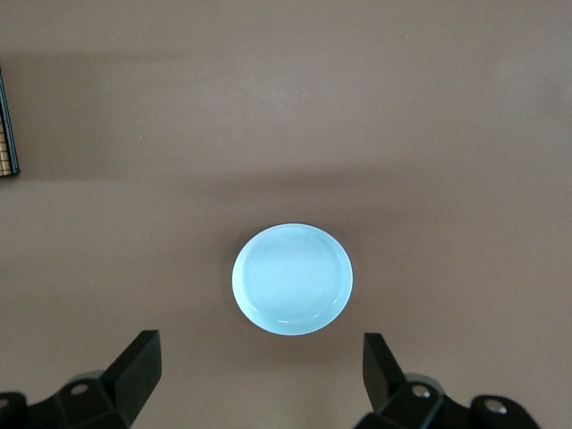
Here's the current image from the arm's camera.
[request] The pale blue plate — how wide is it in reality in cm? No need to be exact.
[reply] Approximately 19 cm.
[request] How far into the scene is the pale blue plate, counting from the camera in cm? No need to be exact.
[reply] Approximately 54 cm.
